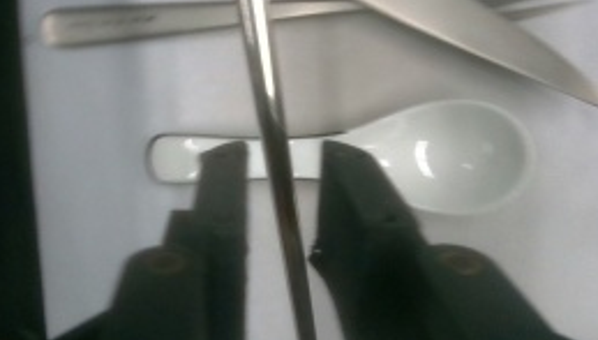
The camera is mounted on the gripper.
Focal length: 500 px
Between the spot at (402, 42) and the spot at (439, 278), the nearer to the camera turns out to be the spot at (439, 278).
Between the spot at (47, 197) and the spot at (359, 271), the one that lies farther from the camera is the spot at (47, 197).
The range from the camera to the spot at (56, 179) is 16.5 centimeters.
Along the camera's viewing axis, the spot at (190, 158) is 17.0 centimeters out.
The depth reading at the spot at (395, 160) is 18.8 centimeters.
